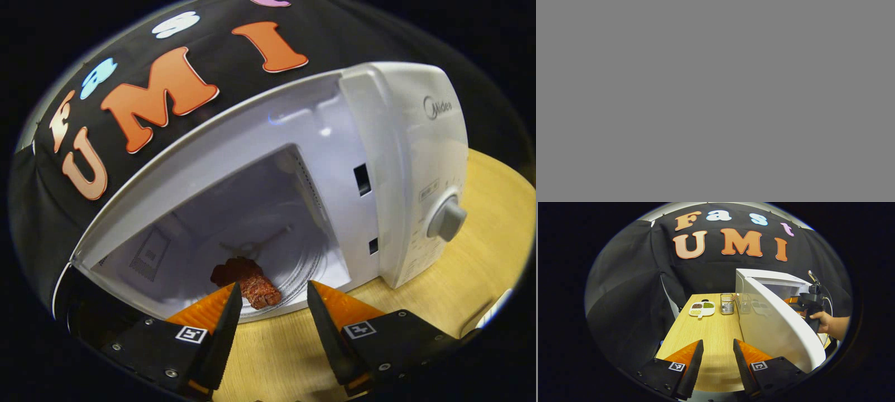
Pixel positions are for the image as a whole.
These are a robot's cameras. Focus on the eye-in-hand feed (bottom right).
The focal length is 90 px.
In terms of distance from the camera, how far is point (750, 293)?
10.26 inches

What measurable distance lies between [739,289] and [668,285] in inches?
29.63

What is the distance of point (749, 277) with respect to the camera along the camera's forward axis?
0.30m

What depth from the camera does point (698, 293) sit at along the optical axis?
0.89 m

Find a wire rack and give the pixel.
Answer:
[727, 303]

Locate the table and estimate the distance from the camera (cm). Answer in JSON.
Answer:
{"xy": [705, 332], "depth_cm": 38.1}

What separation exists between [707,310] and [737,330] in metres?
0.22

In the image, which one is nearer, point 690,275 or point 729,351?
point 729,351

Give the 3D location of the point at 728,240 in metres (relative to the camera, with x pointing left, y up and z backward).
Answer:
(-0.094, 0.594, -0.552)

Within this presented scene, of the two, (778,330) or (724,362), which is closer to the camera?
(778,330)

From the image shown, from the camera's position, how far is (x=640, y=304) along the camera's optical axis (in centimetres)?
50.5

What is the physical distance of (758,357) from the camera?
76 mm

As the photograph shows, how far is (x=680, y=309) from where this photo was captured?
38.72 inches

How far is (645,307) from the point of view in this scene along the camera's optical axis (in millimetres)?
565

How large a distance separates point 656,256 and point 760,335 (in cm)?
98.6

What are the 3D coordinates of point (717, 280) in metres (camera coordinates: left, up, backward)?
(-0.011, 0.239, -0.799)

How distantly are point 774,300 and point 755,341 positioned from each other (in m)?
0.14

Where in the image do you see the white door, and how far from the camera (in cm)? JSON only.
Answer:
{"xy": [775, 326], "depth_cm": 12.8}

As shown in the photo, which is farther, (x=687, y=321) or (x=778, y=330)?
(x=687, y=321)

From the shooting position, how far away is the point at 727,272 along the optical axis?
2.445 ft
